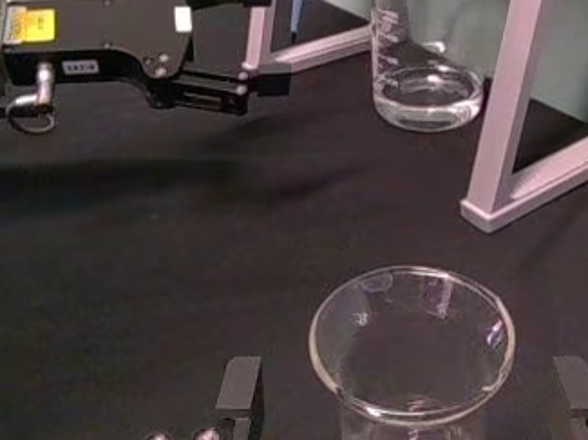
The distance between the camera and the point at column 294, row 375 comes out to 34.4 centimetres.
The distance between the lens and the point at column 518, row 47 is 37.2 centimetres.
Going straight from the point at column 294, row 375 to the point at column 169, row 163 covers 22.1 centimetres.
Of the two, the point at column 71, row 422 and the point at column 140, row 239, the one nearest the camera is the point at column 71, row 422.
The point at column 169, row 163 is farther from the camera than the point at column 558, row 171 by 7.1 centimetres.
Along the camera's viewing axis, the point at column 540, row 392 is 32.0 centimetres out.
The vector from the point at column 540, row 392 to the point at column 558, row 171 has a length of 17.3 centimetres.
